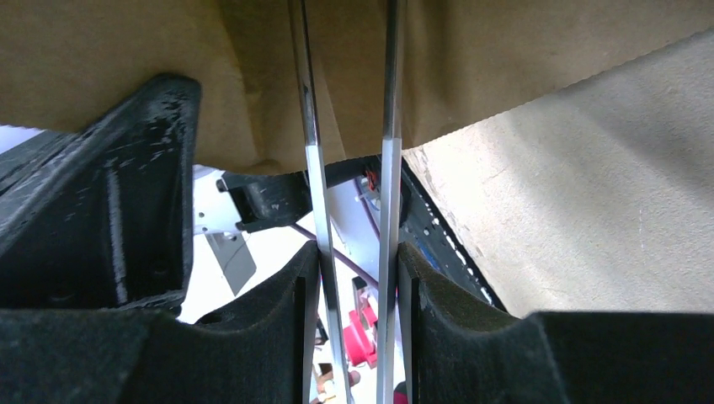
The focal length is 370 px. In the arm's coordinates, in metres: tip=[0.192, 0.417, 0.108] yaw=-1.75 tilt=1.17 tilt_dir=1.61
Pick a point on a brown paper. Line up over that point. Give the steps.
Brown paper: at (494, 52)
Where the gripper would land: (549, 166)
Gap right in the picture ≈ -0.024 m
Gap up in the picture ≈ 0.056 m
Picture right, in the arm's axes = (cos(yaw), sin(yaw)) = (cos(-1.75), sin(-1.75)) = (-0.178, -0.984)
Picture up, in the arm's axes = (-sin(yaw), cos(yaw)) = (0.984, -0.178)
Move = gap right × picture right + gap up × picture up = -0.024 × (-0.178, -0.984) + 0.056 × (0.984, -0.178) = (0.059, 0.014) m
New position = tip + move = (0.192, 0.417) + (0.059, 0.014) = (0.251, 0.431) m
Length of the move = √(0.059² + 0.014²) = 0.061 m
Lined up before the move (within 0.02 m)? 0.061 ≥ 0.02, so no
